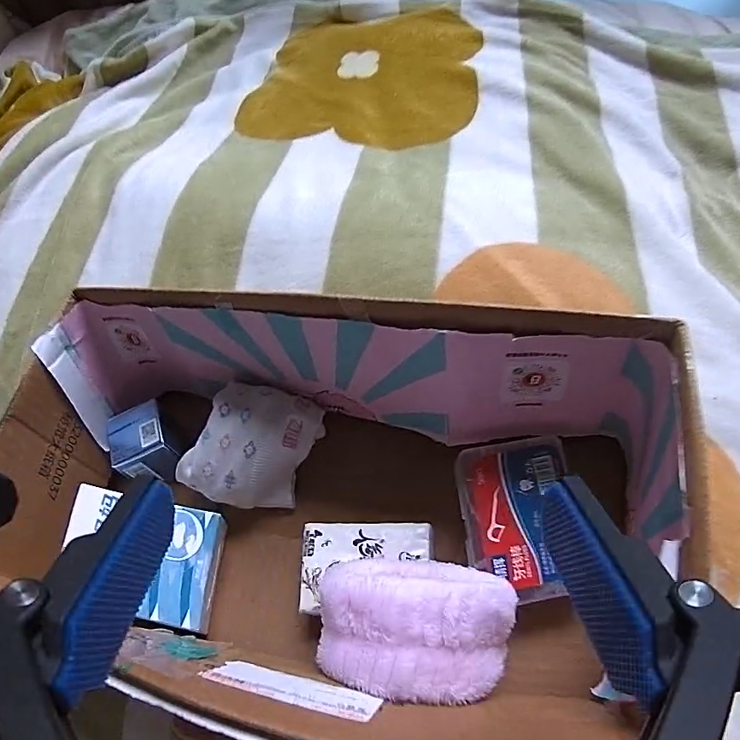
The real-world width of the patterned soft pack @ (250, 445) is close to 0.053 meters.
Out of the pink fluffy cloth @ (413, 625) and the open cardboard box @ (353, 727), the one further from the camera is the pink fluffy cloth.
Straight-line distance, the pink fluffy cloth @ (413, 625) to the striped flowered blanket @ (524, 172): 0.325 meters.
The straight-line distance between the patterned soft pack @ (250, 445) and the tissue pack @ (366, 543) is 0.077 meters.
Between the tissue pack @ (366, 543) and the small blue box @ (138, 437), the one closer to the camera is the tissue pack.
